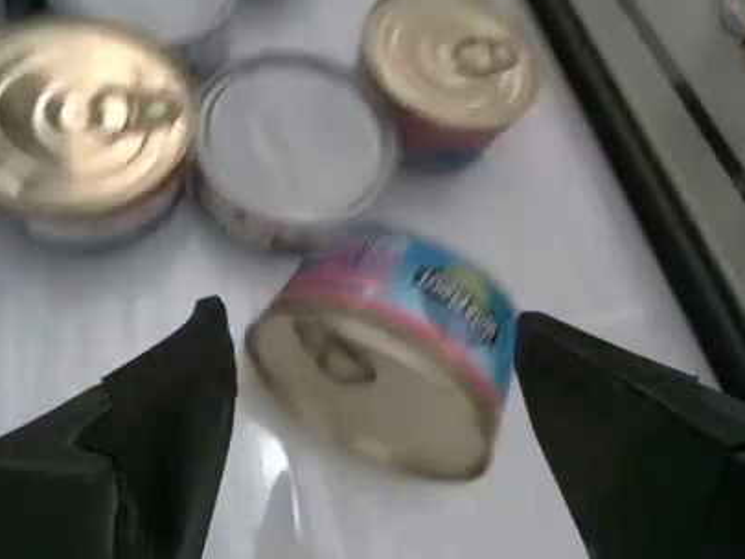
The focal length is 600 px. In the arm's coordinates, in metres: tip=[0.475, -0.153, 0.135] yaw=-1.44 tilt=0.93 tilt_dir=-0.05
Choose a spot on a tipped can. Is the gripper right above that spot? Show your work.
Tipped can: pixel (387, 344)
Spot straight below the gripper: (272, 458)
Gap right in the picture ≈ 0.018 m
Gap up in the picture ≈ 0.018 m
Picture right, in the arm's axes = (cos(yaw), sin(yaw)) = (cos(-1.44), sin(-1.44)) = (0.130, -0.991)
Picture up, in the arm's axes = (-sin(yaw), cos(yaw)) = (0.991, 0.130)
Move = gap right * picture right + gap up * picture up = 0.018 * (0.130, -0.991) + 0.018 * (0.991, 0.130) = (0.020, -0.015) m
Target = tip + move = (0.475, -0.153) + (0.020, -0.015) = (0.495, -0.168) m
Length of the move = sqrt(0.020^2 + (-0.015)^2) = 0.025 m
Lined up (within 0.02 m)? 0.025 >= 0.02, so no
